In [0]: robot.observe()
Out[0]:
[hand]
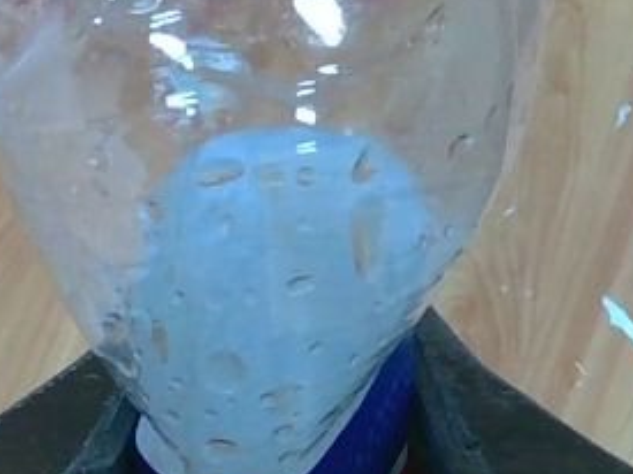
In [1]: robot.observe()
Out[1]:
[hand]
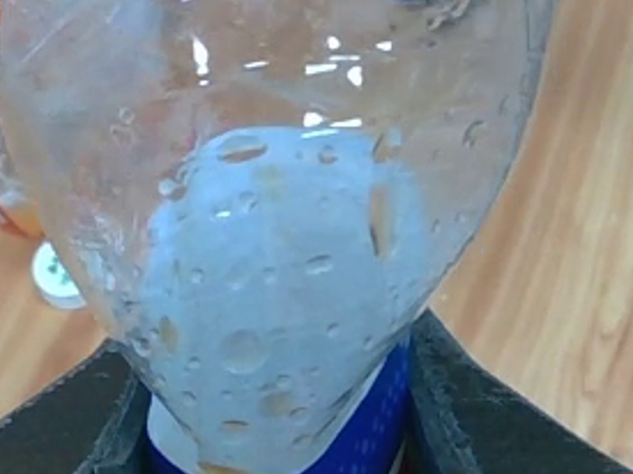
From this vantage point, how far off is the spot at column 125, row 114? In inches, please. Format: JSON {"estimate_in": 2.8}
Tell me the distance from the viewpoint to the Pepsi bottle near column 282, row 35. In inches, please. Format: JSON {"estimate_in": 2.7}
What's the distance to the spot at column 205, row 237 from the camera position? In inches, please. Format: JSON {"estimate_in": 2.8}
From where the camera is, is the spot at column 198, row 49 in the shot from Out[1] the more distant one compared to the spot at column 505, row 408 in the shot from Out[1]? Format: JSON {"estimate": false}
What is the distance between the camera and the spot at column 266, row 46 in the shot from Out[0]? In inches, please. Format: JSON {"estimate_in": 2.8}
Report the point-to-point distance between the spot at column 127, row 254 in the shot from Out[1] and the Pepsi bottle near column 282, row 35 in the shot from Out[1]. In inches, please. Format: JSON {"estimate_in": 0.8}
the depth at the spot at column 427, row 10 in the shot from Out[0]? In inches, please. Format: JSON {"estimate_in": 2.9}
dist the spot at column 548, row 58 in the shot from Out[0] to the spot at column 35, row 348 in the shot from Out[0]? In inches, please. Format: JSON {"estimate_in": 8.2}
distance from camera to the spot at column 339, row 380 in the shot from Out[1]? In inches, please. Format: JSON {"estimate_in": 3.1}
